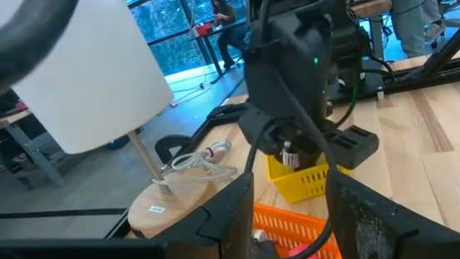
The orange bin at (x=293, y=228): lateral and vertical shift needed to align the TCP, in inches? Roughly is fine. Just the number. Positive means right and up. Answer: [1, -5]
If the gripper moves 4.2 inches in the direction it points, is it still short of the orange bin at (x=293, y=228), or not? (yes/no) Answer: yes
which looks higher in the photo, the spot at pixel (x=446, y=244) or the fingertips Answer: the fingertips
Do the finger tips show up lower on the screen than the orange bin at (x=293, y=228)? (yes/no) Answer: no
